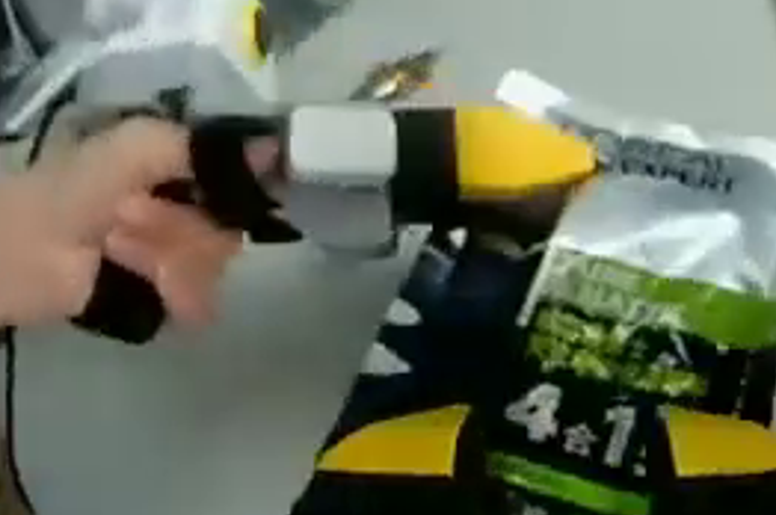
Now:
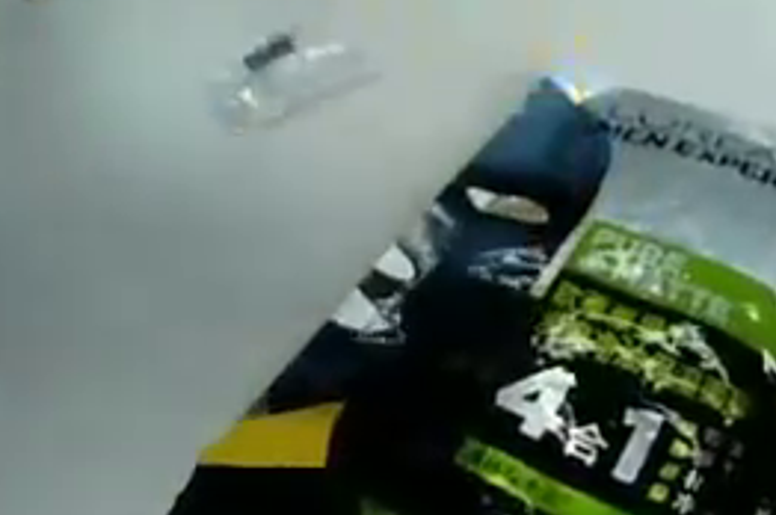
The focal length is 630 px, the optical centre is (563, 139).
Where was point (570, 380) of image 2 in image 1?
[558, 392]
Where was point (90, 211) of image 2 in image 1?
[206, 369]
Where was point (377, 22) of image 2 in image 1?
hidden
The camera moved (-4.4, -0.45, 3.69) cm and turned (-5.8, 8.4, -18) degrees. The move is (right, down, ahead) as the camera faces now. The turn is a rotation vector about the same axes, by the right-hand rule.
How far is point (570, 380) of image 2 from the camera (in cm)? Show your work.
In image 1: (558, 392)
Lens distortion: too large to triangulate
Depth ≈ 12.7 cm
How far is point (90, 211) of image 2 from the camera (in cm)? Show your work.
In image 1: (206, 369)
Lens distortion: too large to triangulate
Depth ≈ 17.2 cm
